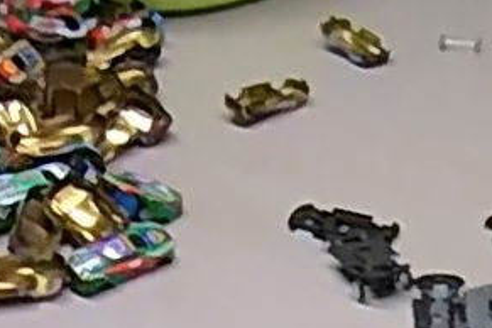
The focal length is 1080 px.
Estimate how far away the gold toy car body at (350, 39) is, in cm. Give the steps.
Endpoints: (320, 26), (389, 60)
True size ≈ 6.0 cm
Apparent size = √((389 − 320)² + (60 − 26)²) = 77 px
Depth = focal length × true size ÷ apparent size = 1080 × 6.0 ÷ 77 = 84.2 cm
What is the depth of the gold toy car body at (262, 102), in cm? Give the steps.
Endpoints: (228, 113), (308, 84)
True size ≈ 6.1 cm
Apparent size = √((308 − 228)² + (113 − 84)²) = 85 px
Depth = focal length × true size ÷ apparent size = 1080 × 6.1 ÷ 85 = 77.5 cm
